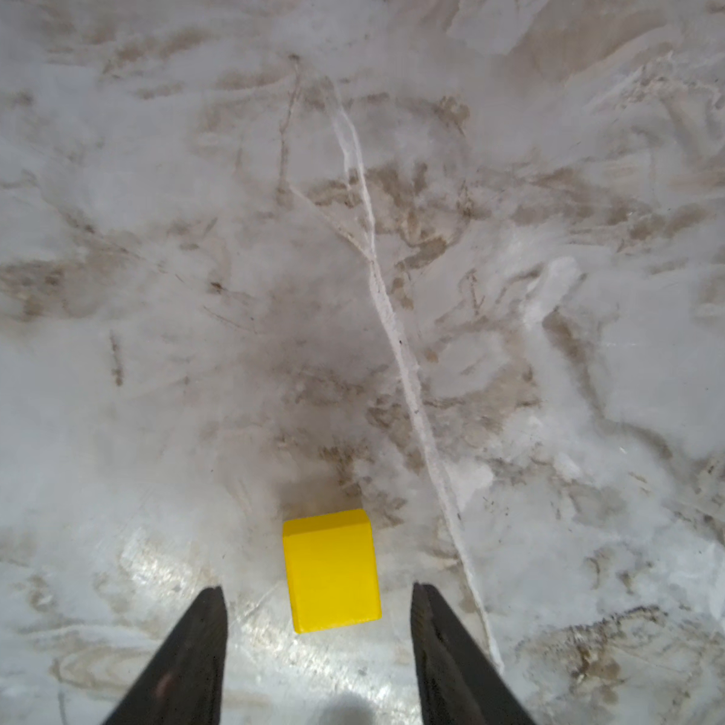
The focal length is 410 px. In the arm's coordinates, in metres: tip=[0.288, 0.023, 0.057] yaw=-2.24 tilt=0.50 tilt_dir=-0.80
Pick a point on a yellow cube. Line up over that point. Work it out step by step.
Yellow cube: pixel (331, 570)
Where the gripper would land: (310, 550)
Error right in the picture ≈ 0.007 m
Error up in the picture ≈ -0.006 m
Picture right, in the arm's axes = (cos(yaw), sin(yaw)) = (cos(-2.24), sin(-2.24)) = (-0.620, -0.784)
Picture up, in the arm's axes = (-sin(yaw), cos(yaw)) = (0.784, -0.620)
Move = error right * picture right + error up * picture up = 0.007 * (-0.620, -0.784) + (-0.006) * (0.784, -0.620) = (-0.009, -0.002) m
New position = tip + move = (0.288, 0.023) + (-0.009, -0.002) = (0.279, 0.021) m
Distance to move = sqrt((-0.009)^2 + (-0.002)^2) = 0.009 m
Lined up before moving (within 0.02 m)? 0.009 < 0.02, so yes
